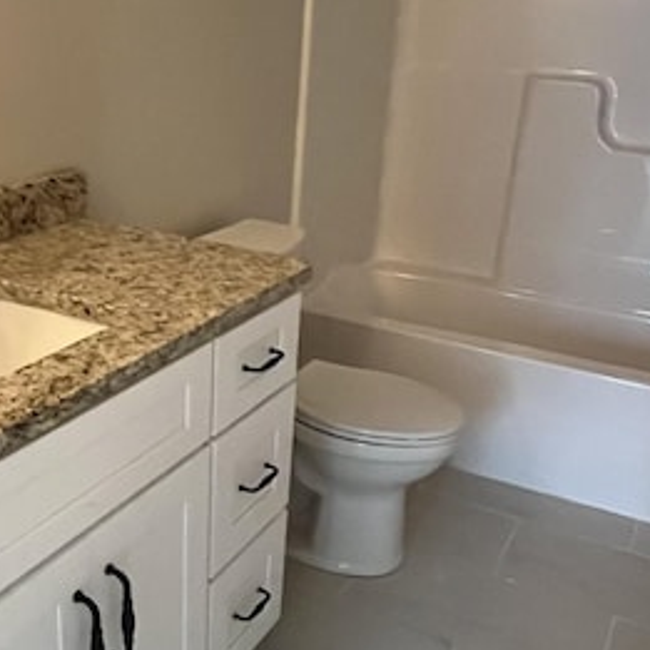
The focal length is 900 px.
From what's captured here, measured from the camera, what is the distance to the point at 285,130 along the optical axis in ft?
7.99

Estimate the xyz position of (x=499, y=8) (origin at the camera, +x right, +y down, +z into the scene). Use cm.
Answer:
(54, -99, 290)

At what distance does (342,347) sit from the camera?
8.67ft

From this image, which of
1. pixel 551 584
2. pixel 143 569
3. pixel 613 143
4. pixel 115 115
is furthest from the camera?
pixel 613 143

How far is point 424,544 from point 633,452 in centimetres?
61

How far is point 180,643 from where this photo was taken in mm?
1400

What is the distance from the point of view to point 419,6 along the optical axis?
2986mm

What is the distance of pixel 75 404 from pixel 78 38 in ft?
3.03

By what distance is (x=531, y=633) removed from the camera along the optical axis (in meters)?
1.97

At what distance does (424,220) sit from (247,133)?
1053 millimetres

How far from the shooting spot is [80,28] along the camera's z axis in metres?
1.67

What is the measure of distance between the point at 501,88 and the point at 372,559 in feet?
5.31

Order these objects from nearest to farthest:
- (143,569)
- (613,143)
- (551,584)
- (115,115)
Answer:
(143,569)
(115,115)
(551,584)
(613,143)

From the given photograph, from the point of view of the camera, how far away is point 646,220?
114 inches

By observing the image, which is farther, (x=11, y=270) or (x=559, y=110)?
(x=559, y=110)

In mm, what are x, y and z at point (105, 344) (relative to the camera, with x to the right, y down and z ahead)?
(-284, 26, 1135)

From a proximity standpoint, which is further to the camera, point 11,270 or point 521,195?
point 521,195

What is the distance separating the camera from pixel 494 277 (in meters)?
3.11

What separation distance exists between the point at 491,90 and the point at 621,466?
1.28 metres

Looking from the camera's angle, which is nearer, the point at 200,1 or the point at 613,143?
the point at 200,1

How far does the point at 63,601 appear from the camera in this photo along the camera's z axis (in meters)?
1.09

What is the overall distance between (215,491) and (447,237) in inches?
75.4

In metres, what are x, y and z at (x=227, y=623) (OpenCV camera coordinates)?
(-0.17, 0.53, 1.56)
